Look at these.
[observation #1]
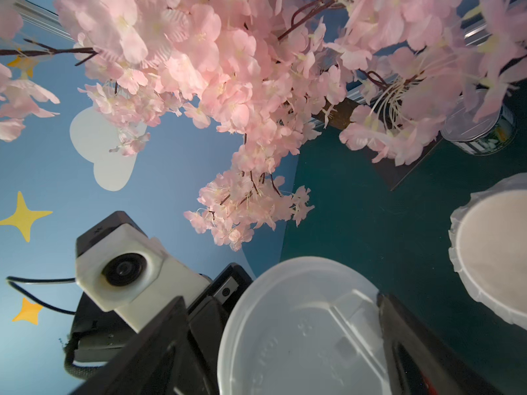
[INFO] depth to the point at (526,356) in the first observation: 25.1 cm
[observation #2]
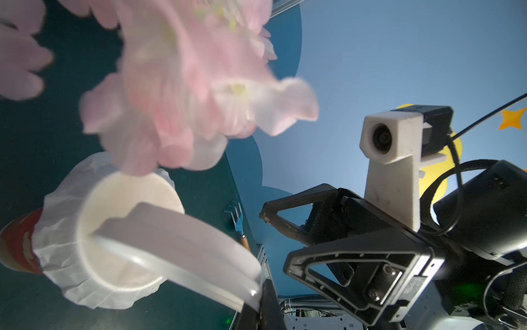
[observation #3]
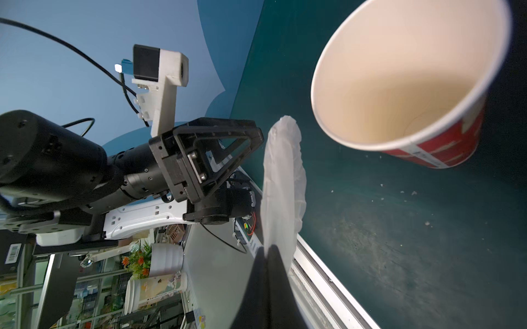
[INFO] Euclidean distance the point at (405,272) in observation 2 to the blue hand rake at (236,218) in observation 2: 51.9 cm
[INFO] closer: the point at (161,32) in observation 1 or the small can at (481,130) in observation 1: The point at (161,32) in observation 1
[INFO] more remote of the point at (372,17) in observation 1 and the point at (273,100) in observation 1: The point at (273,100) in observation 1
